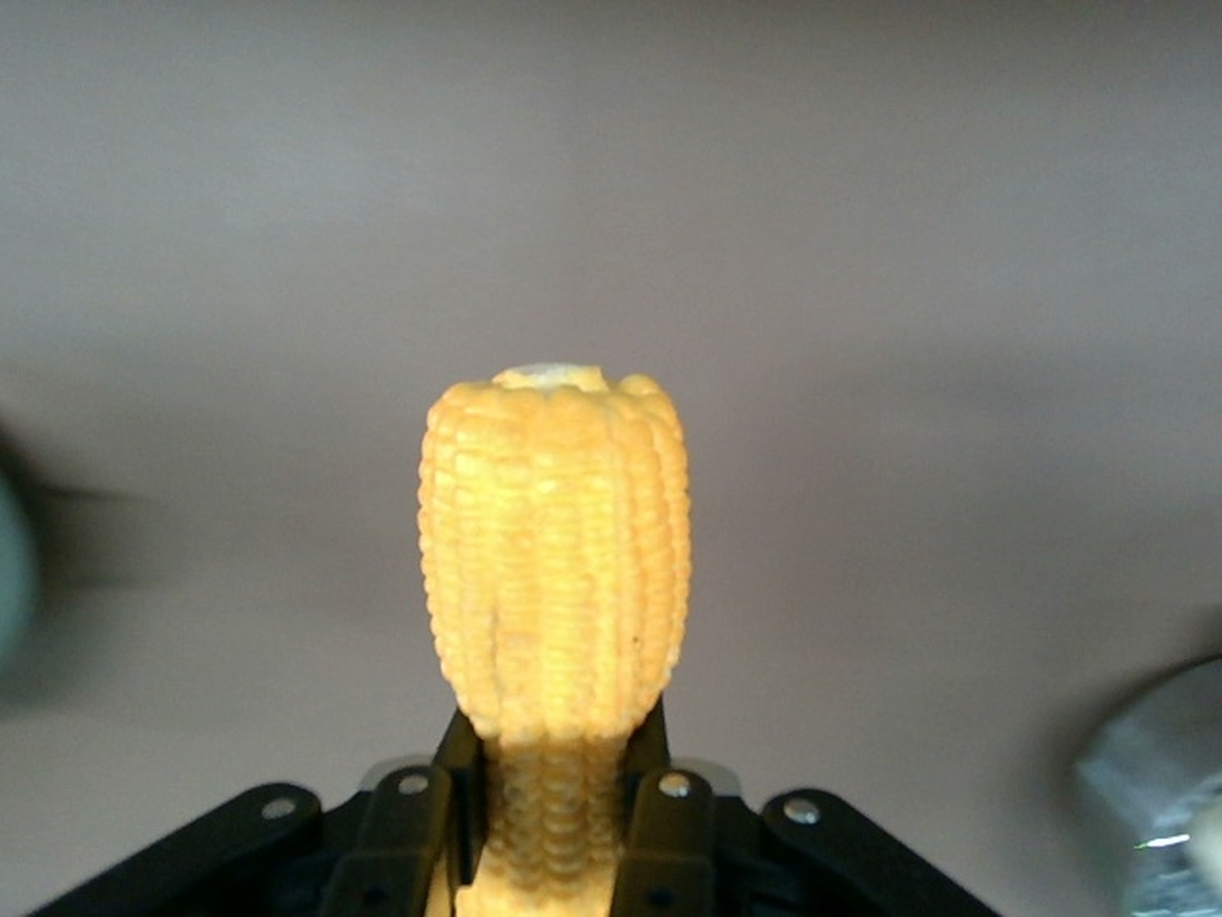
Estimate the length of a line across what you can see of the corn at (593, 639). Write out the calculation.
True size ≈ 4.4 cm
Edges: (436, 644), (680, 637)
Apparent size = √((680 − 436)² + (644 − 637)²) = 244 px
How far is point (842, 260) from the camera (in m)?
0.424
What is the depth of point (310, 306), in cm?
45.5
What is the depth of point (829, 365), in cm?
44.1
